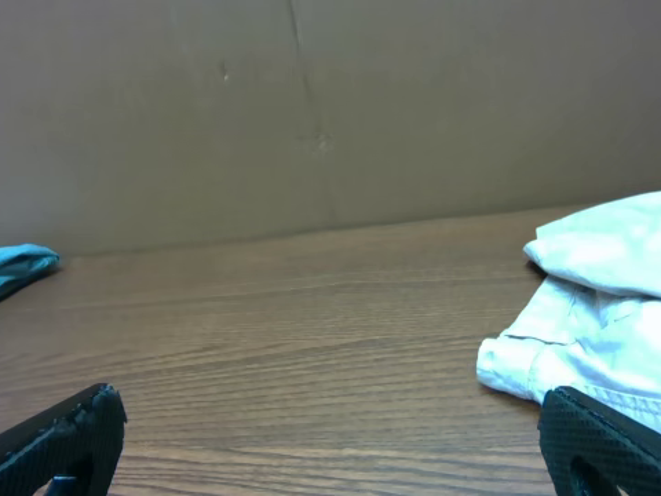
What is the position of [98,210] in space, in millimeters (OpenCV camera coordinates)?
(-363, -59, 695)

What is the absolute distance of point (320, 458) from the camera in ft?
1.001

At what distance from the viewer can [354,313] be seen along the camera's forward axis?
0.454m

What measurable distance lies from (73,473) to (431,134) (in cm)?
55.4

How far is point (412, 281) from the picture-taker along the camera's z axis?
48.5cm

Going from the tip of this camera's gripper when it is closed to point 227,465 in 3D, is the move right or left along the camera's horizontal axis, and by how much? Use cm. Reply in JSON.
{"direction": "left", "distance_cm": 7.2}

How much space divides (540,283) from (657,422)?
0.215 metres

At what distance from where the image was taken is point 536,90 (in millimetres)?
530

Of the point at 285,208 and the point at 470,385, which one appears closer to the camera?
the point at 470,385

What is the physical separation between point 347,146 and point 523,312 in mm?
315

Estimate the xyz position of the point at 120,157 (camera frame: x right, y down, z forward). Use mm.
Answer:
(-303, -130, 643)

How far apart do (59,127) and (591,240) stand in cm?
68.4

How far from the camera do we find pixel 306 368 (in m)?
0.391

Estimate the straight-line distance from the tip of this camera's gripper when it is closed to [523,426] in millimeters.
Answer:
254

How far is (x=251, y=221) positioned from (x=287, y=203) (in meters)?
0.064

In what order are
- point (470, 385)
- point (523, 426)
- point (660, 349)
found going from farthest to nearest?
point (470, 385) → point (523, 426) → point (660, 349)

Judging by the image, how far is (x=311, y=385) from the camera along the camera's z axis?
371mm

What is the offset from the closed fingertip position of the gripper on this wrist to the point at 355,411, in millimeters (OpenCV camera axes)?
(19, 88, 241)

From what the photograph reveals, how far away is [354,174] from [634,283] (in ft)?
1.225

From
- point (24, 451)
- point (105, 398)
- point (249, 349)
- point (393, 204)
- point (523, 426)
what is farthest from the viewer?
point (393, 204)

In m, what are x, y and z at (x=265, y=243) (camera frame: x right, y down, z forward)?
(-0.095, -0.007, 0.653)

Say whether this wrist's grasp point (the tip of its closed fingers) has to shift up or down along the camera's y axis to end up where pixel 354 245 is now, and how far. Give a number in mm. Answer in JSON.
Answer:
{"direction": "up", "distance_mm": 37}

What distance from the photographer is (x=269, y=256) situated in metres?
0.612

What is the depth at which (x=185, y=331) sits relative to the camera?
0.481 m

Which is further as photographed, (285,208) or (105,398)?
(285,208)

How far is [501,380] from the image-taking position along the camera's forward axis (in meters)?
0.315

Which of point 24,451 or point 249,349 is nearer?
point 24,451
